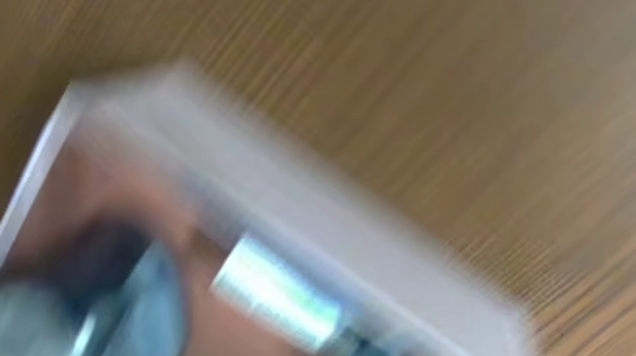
The surface at 584,145 lies at roughly 10in from the camera.
The surface at 166,79 appears at a camera distance of 11in.
The estimated depth of the surface at 617,206 from the camera is 10in.
Looking through the camera, the surface at 550,64 is about 10in away.
